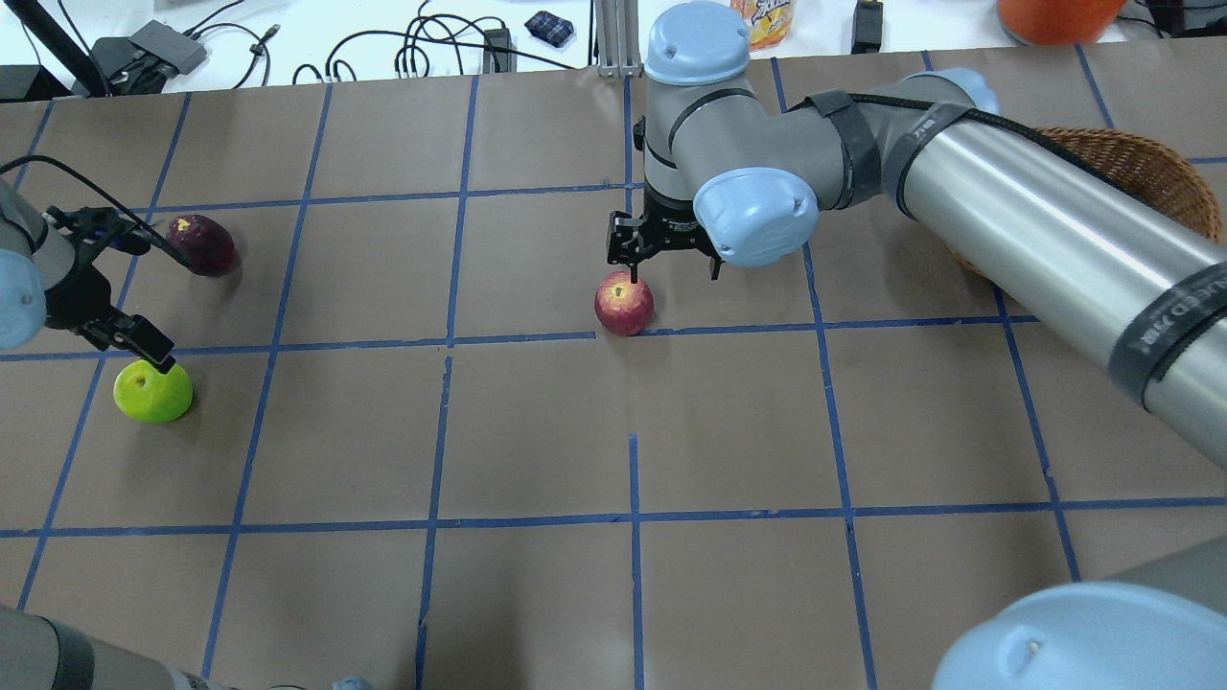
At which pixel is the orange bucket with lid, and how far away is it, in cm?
(1035, 23), 110.9 cm
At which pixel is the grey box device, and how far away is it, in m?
(182, 53), 1.228 m
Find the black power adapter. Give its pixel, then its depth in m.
(868, 16), 1.175 m
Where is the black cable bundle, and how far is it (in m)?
(496, 41), 1.186 m
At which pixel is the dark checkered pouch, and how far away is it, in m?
(554, 31), 1.210 m
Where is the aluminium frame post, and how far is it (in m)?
(617, 21), 0.976 m
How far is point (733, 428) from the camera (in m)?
0.828
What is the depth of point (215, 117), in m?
1.091
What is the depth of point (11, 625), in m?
0.315
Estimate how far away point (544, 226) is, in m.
0.959
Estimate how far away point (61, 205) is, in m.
1.036
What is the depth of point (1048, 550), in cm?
74.7
